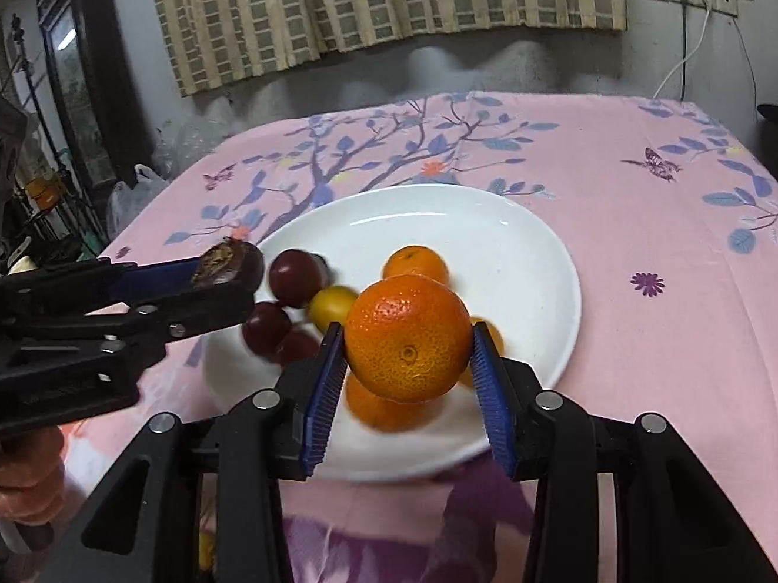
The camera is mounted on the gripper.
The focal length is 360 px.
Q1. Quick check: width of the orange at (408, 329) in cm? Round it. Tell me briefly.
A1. Best guess: 4cm.

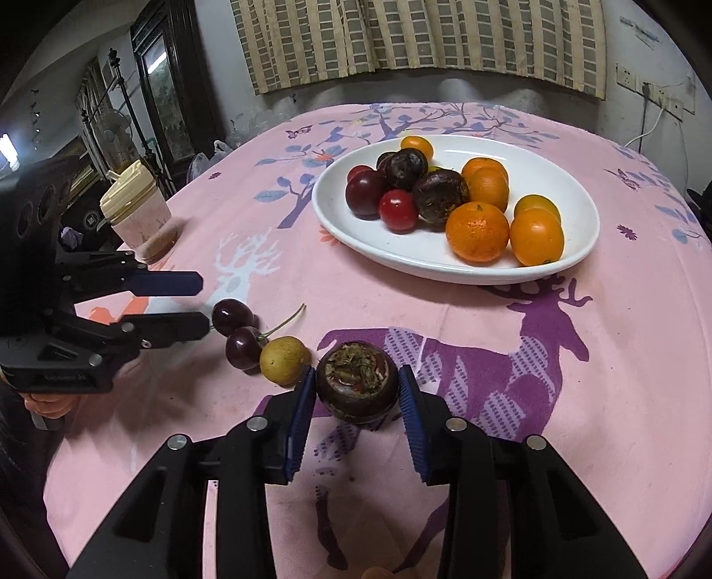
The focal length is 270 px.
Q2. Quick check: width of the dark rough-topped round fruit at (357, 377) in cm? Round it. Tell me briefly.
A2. Best guess: 3cm.

